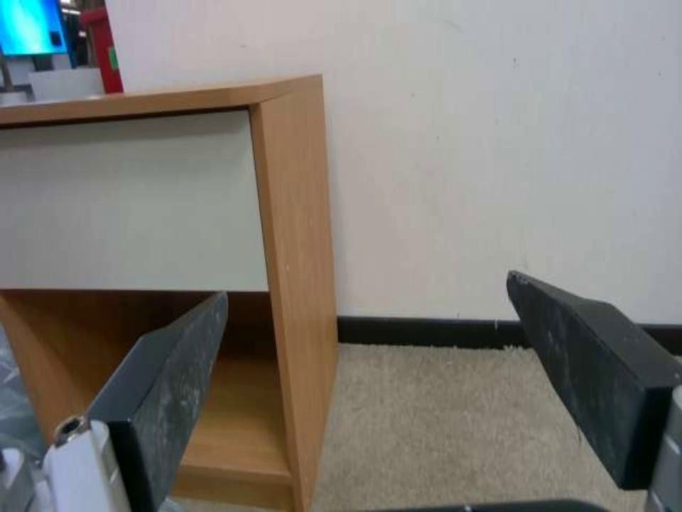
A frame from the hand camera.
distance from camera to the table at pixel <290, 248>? 43.3 cm.
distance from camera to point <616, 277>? 73.7 cm.
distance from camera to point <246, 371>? 65.2 cm.
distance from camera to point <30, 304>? 48.4 cm.
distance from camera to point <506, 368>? 74.7 cm.
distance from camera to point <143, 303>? 71.4 cm.
